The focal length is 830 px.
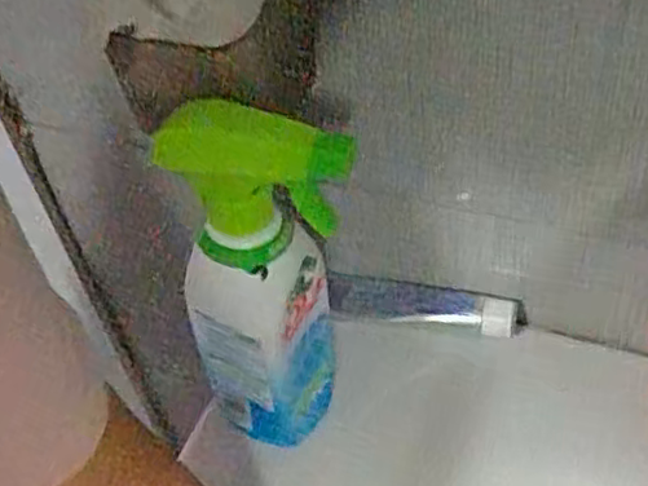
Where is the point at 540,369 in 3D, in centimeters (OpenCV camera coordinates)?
(14.1, 8.2, 53.8)

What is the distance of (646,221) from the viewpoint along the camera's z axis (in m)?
0.47

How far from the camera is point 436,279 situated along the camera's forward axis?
1.855 ft

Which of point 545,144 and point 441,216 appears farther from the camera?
point 441,216

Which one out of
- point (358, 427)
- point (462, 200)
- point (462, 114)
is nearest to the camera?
point (462, 114)

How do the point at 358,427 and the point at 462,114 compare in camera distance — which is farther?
the point at 358,427

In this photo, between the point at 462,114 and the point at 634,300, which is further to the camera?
the point at 634,300

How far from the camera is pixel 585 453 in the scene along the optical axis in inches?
20.72

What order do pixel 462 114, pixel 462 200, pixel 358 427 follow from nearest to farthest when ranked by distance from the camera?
pixel 462 114
pixel 462 200
pixel 358 427

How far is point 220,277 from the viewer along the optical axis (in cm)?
41.5

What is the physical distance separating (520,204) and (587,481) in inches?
7.25

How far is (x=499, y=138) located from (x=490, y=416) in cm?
19.3

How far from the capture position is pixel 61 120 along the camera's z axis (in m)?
0.54

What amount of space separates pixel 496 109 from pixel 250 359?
0.611 feet

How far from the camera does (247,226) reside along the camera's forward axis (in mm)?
403

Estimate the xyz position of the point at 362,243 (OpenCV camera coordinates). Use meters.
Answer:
(0.027, 0.000, 0.569)

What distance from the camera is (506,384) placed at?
542mm

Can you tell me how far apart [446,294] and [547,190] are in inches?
4.38

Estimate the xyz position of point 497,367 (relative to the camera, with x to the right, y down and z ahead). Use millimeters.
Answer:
(114, 82, 543)

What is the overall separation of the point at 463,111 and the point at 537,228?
101 millimetres

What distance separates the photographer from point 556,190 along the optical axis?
0.48 meters

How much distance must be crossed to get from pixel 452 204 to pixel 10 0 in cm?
29.2

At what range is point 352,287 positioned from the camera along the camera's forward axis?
571 millimetres
